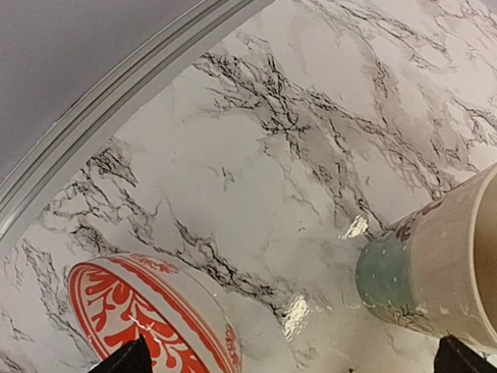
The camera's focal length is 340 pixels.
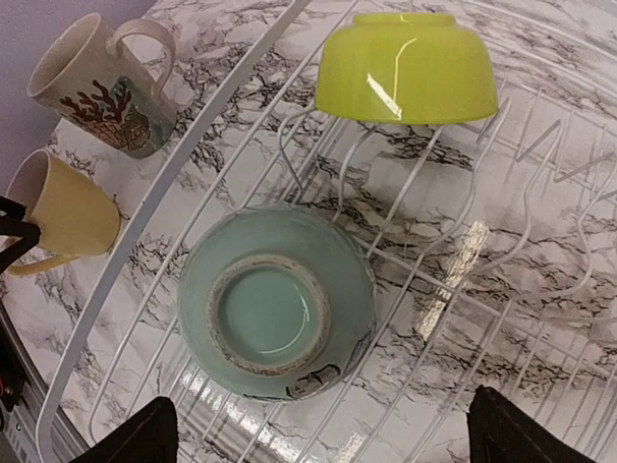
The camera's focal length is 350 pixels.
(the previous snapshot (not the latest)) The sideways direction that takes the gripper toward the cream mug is right.
